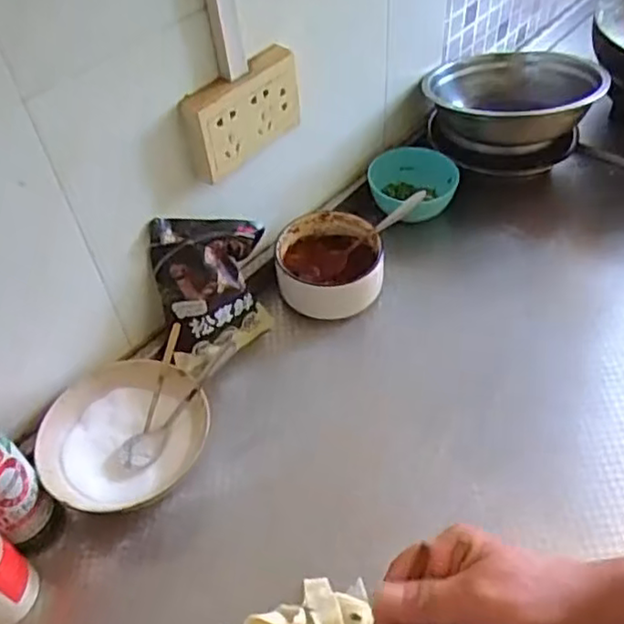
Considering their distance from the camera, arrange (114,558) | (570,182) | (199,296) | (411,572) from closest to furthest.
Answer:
(411,572), (114,558), (199,296), (570,182)

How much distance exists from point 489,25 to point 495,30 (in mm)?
27

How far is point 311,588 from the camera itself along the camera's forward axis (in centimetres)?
56.1

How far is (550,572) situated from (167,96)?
495 millimetres

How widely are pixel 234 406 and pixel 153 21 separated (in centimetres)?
39.1

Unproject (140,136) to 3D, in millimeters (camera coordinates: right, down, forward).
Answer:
(-160, -164, 610)

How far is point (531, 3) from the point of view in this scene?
40.66 inches

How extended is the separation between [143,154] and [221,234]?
0.360 feet

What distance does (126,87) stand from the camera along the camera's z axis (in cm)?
58.3

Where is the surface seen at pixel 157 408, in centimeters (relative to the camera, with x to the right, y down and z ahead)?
(-15.4, 9.6, 64.9)

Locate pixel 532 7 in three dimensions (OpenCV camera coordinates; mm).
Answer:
(351, -485, 1040)

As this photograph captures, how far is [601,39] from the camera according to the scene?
87.9 centimetres

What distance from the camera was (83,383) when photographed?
652 millimetres

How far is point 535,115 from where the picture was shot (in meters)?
0.766

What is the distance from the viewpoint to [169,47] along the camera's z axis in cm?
57.9

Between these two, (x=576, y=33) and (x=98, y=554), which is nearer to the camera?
(x=98, y=554)

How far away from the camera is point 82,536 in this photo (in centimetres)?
61.7

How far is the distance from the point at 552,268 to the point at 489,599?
625mm

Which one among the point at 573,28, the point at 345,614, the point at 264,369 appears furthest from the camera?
the point at 573,28

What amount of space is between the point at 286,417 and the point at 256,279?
169mm

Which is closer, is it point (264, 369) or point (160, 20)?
point (160, 20)

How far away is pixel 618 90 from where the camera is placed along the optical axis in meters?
0.929
